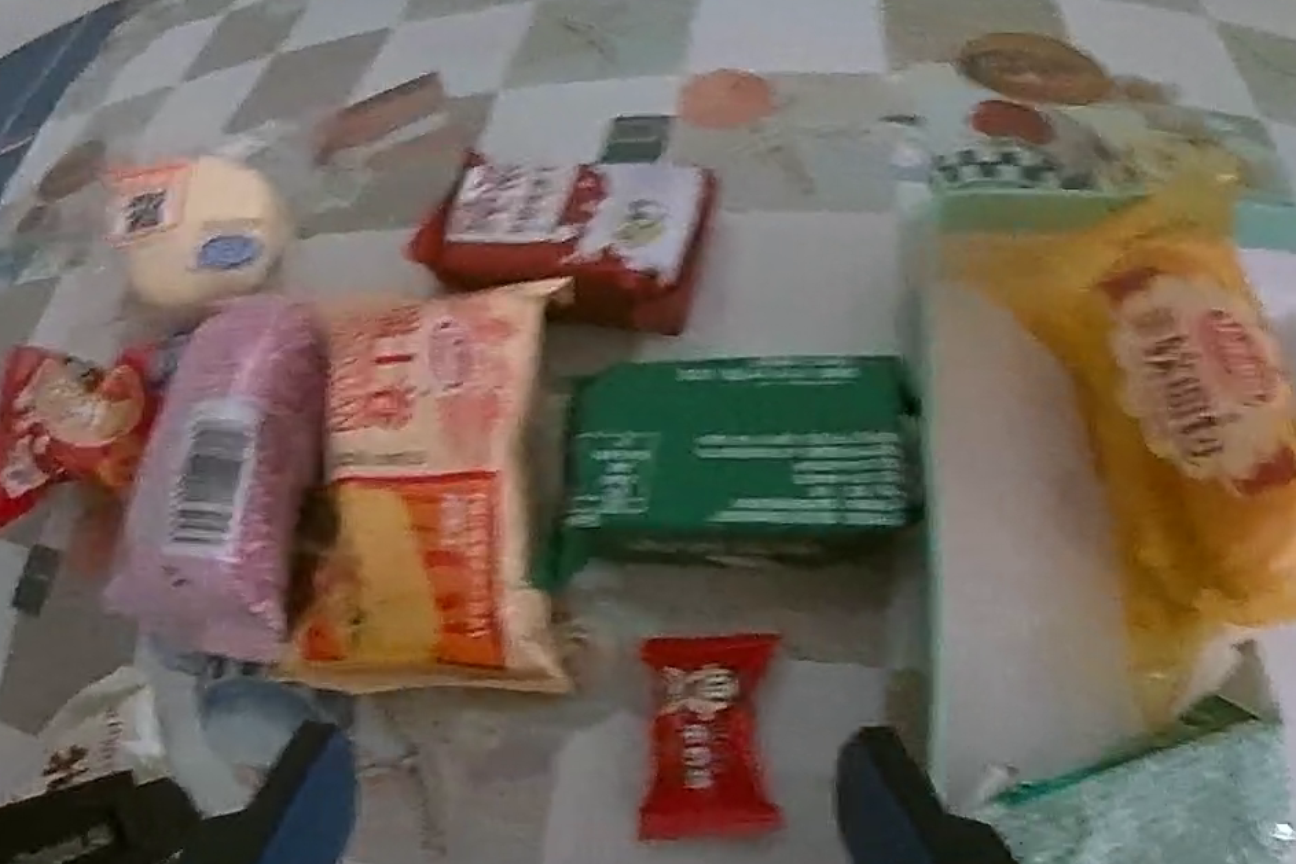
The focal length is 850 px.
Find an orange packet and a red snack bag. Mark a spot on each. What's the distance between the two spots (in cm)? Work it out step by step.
Orange packet: pixel (423, 596), depth ≈ 17.1 cm
Red snack bag: pixel (707, 764), depth ≈ 15.9 cm
Gap across the image ≈ 6.5 cm
Depth gap = 17.1 − 15.9 = 1.2 cm
Straight-line distance = √(gap across the image² + depth gap²) = √(6.5² + 1.2²) = 6.6 cm
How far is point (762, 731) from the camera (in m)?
0.17
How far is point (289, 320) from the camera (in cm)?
21.2
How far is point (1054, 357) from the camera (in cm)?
17.5
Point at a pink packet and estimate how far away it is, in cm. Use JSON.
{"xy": [232, 453], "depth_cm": 19.4}
